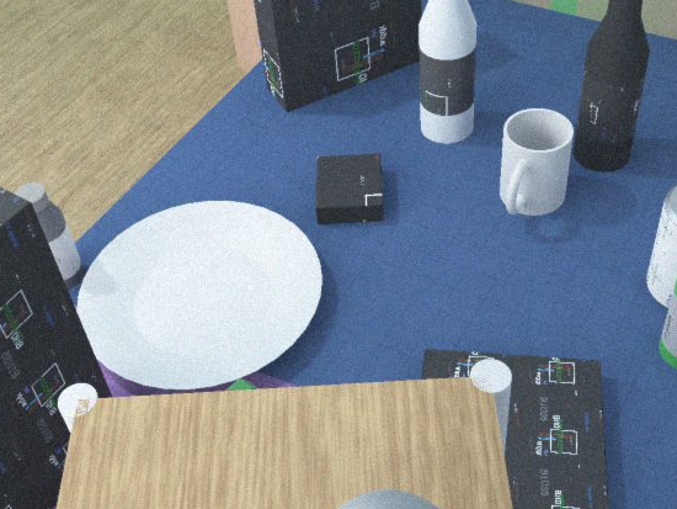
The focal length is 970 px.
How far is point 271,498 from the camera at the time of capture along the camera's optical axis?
0.47 meters

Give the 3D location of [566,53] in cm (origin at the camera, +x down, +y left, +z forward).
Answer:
(-24.6, -28.0, 119.6)

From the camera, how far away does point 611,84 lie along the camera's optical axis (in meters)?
0.96

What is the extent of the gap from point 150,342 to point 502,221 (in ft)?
1.25

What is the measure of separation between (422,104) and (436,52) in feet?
0.27

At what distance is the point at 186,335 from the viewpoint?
3.058 ft

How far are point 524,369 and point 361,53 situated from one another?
18.53 inches

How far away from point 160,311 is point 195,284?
0.05m

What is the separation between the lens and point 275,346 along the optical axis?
0.90m

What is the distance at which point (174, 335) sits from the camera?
933 mm

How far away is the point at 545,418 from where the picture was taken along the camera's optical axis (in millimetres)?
823

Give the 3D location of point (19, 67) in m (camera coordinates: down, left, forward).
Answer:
(-0.500, 0.854, 2.550)

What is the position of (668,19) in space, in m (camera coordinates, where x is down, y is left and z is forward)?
(-0.285, -0.400, 1.185)

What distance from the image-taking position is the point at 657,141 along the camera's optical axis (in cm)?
107.7

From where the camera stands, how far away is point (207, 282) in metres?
0.98

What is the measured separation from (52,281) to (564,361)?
0.44 meters

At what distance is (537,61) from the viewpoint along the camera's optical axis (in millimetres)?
1191
